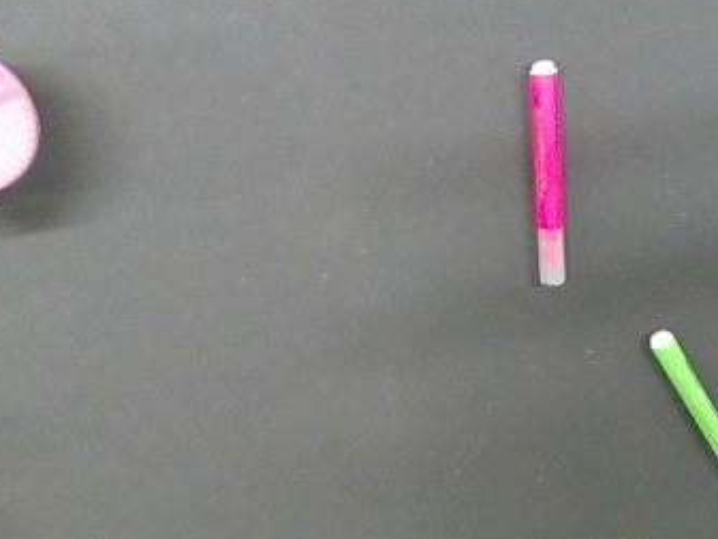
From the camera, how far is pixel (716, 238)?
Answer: 19.7 inches
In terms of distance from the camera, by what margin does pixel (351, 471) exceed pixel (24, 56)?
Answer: 3.5 inches
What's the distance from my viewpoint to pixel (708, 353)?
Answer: 20.7 inches
